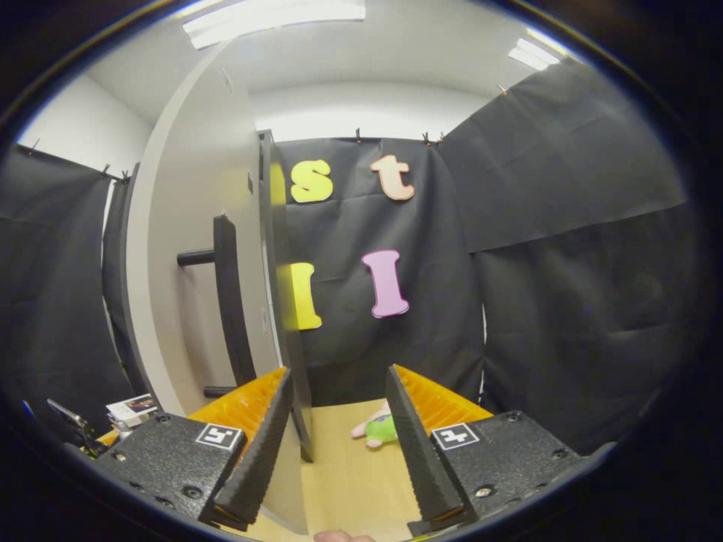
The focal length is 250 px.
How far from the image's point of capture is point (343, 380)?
1020mm

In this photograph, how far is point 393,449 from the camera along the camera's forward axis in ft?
1.861

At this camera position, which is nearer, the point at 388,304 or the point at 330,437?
the point at 330,437

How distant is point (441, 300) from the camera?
3.511 feet

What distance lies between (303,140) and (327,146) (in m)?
0.147

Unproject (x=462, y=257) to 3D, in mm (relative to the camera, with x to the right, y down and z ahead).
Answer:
(482, -77, 1087)

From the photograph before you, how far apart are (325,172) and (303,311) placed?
0.776 m

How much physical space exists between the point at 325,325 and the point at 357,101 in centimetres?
155.0

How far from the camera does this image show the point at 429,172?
112.6 cm

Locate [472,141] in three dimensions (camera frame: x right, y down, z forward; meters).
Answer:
(0.537, -0.682, 0.899)

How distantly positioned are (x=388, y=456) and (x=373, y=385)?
50.6cm

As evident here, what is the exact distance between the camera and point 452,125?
1219 millimetres

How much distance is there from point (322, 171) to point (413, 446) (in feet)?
4.106

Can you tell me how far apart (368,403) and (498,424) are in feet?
3.580

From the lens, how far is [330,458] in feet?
1.716

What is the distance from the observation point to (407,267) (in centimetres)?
107.5

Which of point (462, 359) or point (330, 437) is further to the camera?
point (462, 359)

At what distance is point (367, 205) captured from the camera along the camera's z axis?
110.7 cm

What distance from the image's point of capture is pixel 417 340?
41.50 inches

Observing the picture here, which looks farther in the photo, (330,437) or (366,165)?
(366,165)

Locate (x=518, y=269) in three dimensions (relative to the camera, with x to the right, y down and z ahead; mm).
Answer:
(641, -13, 838)
